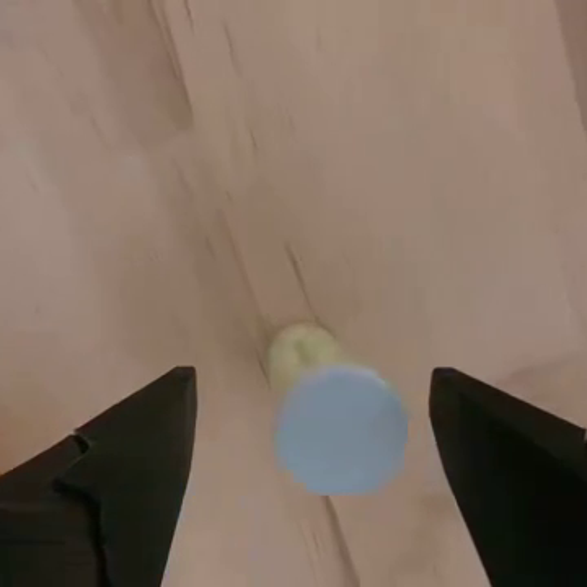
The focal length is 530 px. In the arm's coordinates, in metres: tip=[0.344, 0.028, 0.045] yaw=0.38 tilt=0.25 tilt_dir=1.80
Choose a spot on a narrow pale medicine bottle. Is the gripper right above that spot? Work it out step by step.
Narrow pale medicine bottle: pixel (326, 414)
Spot straight below the gripper: (322, 388)
Gap right in the picture ≈ 0.000 m
Gap up in the picture ≈ -0.003 m
Picture right, in the arm's axes = (cos(yaw), sin(yaw)) = (cos(0.38), sin(0.38)) = (0.929, 0.371)
Picture up, in the arm's axes = (-sin(yaw), cos(yaw)) = (-0.371, 0.929)
Move = gap right * picture right + gap up * picture up = 0.000 * (0.929, 0.371) + (-0.003) * (-0.371, 0.929) = (0.001, -0.003) m
Target = tip + move = (0.344, 0.028) + (0.001, -0.003) = (0.345, 0.025) m
Length of the move = sqrt(0.001^2 + (-0.003)^2) = 0.003 m
Lined up (within 0.02 m)? 0.003 < 0.02, so yes
